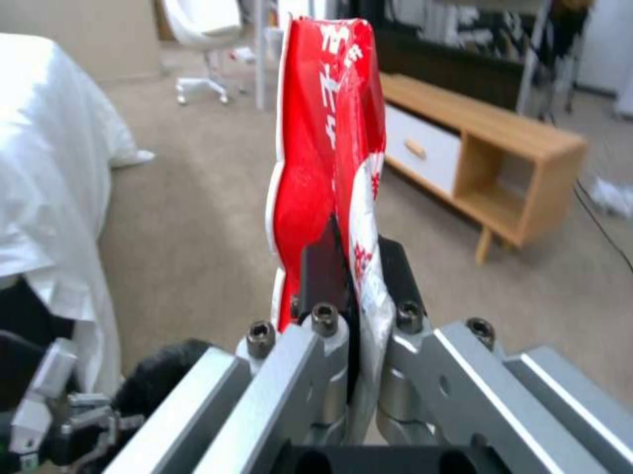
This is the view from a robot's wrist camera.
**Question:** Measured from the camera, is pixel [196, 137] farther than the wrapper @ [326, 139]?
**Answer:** Yes.

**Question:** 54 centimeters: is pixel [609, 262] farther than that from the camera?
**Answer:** Yes.

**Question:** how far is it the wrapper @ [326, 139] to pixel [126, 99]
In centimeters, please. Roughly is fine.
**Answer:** Estimated: 326 centimeters.

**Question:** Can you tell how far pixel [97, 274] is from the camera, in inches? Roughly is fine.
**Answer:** Close to 31 inches.

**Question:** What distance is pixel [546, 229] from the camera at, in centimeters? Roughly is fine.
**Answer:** Depth: 119 centimeters.

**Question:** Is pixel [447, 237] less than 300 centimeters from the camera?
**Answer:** Yes.

